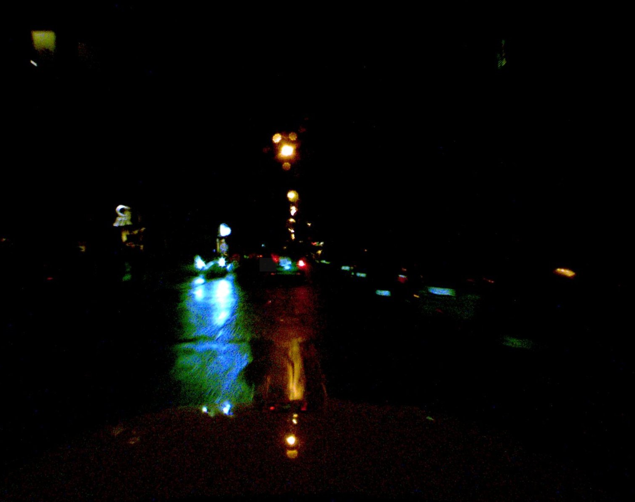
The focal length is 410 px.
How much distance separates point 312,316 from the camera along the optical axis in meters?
9.61

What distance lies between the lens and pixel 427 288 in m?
7.46

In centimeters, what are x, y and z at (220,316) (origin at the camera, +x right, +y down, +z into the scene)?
(-225, 151, 931)

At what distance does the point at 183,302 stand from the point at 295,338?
17.7 feet

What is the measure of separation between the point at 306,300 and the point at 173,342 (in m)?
6.16

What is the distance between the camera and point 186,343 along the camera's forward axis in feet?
23.2

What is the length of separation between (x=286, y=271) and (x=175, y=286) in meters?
5.06

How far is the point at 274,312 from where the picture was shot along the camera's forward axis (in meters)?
10.4

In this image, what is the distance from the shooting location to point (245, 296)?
13362 millimetres

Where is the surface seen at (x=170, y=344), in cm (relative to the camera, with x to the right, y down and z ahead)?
(-257, 161, 700)

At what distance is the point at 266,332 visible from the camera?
7.77m

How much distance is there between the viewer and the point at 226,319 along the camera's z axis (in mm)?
9082

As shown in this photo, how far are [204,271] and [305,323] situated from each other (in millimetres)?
17603

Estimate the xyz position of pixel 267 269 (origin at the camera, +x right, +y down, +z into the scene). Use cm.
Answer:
(-238, 86, 1921)

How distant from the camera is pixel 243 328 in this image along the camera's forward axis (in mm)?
8169

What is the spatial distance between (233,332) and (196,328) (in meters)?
0.82

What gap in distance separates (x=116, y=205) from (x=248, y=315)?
462 inches

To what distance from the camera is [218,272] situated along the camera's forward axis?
25.3 meters
